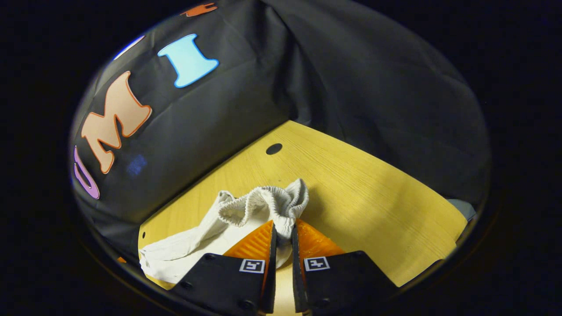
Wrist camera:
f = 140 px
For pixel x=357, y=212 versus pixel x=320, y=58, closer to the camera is pixel x=357, y=212.
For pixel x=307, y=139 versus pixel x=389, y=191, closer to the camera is pixel x=389, y=191.
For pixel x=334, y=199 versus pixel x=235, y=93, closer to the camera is pixel x=334, y=199.
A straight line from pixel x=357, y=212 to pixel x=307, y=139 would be 28 cm long.
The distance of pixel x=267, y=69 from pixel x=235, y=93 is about 15 cm.
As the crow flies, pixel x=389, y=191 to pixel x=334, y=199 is 11 cm.
